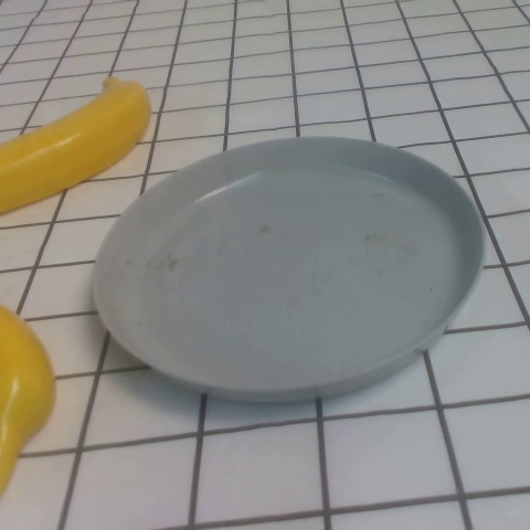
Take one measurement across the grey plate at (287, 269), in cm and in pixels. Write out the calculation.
Actual size ≈ 18.0 cm
Edge pixels: (95, 269), (480, 269)
Apparent size = 480 - 95 = 385 px
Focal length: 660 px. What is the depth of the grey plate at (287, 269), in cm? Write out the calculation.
Distance from the camera = focal length * actual size / apparent size = 660 * 18.0 / 385 = 30.9 cm
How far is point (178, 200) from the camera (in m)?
0.367
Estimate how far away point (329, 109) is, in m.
0.451
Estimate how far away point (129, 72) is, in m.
0.516
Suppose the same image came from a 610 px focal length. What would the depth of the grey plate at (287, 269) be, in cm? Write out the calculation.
Distance from the camera = focal length * actual size / apparent size = 610 * 18.0 / 385 = 28.5 cm
